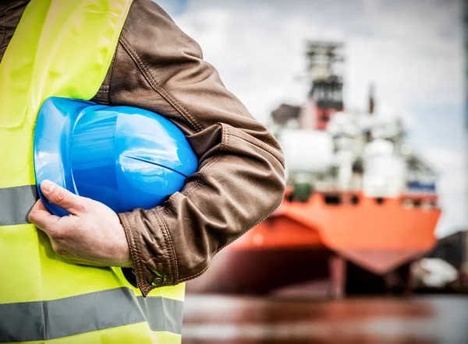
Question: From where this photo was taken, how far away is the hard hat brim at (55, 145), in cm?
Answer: 117.9 cm.

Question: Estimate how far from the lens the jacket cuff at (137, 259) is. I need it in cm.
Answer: 118.1 cm.

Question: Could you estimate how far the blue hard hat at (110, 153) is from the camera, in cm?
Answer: 118.7 cm.

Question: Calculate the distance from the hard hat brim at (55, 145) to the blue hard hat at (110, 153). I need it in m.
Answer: 0.071 m.

